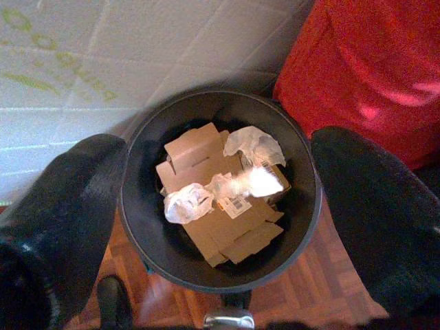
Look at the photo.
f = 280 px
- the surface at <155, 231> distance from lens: 45 centimetres
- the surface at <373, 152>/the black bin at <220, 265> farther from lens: The black bin at <220, 265>
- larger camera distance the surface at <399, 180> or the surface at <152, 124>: The surface at <152, 124>
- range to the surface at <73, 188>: 6 centimetres
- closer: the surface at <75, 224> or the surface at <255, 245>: The surface at <75, 224>
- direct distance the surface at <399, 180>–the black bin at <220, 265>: 41 centimetres
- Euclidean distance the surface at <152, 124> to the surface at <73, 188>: 35 centimetres
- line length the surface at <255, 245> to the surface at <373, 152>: 38 centimetres
